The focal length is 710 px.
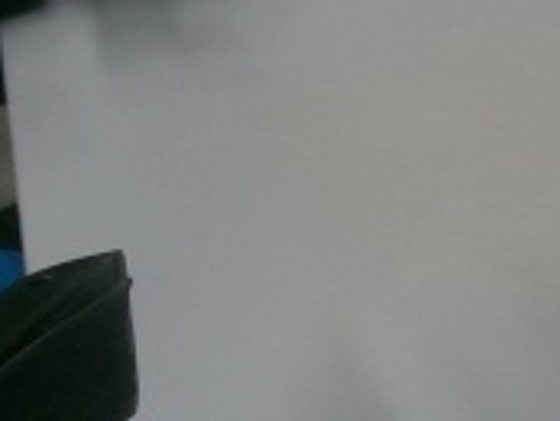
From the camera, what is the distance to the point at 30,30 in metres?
0.392

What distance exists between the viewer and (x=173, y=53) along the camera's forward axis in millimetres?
328

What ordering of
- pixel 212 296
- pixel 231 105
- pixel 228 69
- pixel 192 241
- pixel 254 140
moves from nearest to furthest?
pixel 212 296 → pixel 192 241 → pixel 254 140 → pixel 231 105 → pixel 228 69

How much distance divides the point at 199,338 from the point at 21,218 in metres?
0.103

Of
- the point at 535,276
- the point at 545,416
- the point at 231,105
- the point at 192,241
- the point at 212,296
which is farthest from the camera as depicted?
the point at 231,105

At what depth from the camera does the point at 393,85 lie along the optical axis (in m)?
0.260

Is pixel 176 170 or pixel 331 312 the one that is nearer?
pixel 331 312

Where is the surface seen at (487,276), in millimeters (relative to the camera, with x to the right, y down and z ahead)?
(56, 18, 182)

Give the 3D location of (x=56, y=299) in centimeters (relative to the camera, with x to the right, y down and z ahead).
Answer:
(-2.1, 0.9, 7.3)

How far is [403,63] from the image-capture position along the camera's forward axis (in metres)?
0.269

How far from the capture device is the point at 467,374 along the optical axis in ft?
0.535

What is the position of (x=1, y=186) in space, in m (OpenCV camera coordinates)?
(-0.585, -0.050, 1.640)

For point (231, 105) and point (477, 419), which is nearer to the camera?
point (477, 419)

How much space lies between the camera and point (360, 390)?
17.0cm

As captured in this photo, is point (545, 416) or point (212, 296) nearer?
point (545, 416)

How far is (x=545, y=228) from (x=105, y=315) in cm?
14.5

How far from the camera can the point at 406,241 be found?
20.1 centimetres

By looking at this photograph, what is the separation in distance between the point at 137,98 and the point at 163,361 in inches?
5.58

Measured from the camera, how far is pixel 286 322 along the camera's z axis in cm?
19.4

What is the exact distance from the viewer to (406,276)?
0.191 meters

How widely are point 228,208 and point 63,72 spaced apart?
0.148 metres

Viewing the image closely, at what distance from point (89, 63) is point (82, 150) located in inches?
2.82
